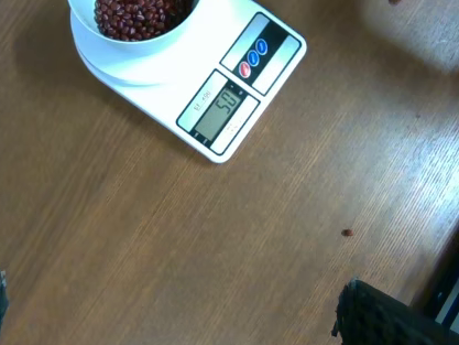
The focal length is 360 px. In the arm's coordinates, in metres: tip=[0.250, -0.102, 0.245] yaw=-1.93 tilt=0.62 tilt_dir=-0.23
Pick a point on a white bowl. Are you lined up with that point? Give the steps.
White bowl: pixel (153, 44)
Going straight down, the gripper lands at: (200, 245)
Error right in the image ~ -0.037 m
Error up in the image ~ 0.169 m
Image right, in the arm's axes = (cos(yaw), sin(yaw)) = (cos(-1.93), sin(-1.93)) = (-0.352, -0.936)
Image up, in the arm's axes = (-sin(yaw), cos(yaw)) = (0.936, -0.352)
Move = error right * image right + error up * image up = -0.037 * (-0.352, -0.936) + 0.169 * (0.936, -0.352) = (0.171, -0.025) m
New position = tip + move = (0.250, -0.102) + (0.171, -0.025) = (0.421, -0.127) m
Distance to move = sqrt(0.171**2 + (-0.025)**2) = 0.173 m
Lined up (within 0.02 m)? 0.173 >= 0.02, so no
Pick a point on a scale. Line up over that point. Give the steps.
Scale: pixel (205, 85)
Going straight down, the gripper lands at: (200, 245)
Error right in the image ~ 0.006 m
Error up in the image ~ 0.153 m
Image right, in the arm's axes = (cos(yaw), sin(yaw)) = (cos(-1.93), sin(-1.93)) = (-0.352, -0.936)
Image up, in the arm's axes = (-sin(yaw), cos(yaw)) = (0.936, -0.352)
Move = error right * image right + error up * image up = 0.006 * (-0.352, -0.936) + 0.153 * (0.936, -0.352) = (0.141, -0.059) m
New position = tip + move = (0.250, -0.102) + (0.141, -0.059) = (0.391, -0.161) m
Distance to move = sqrt(0.141**2 + (-0.059)**2) = 0.153 m
Lined up before the move (within 0.02 m)? 0.153 >= 0.02, so no
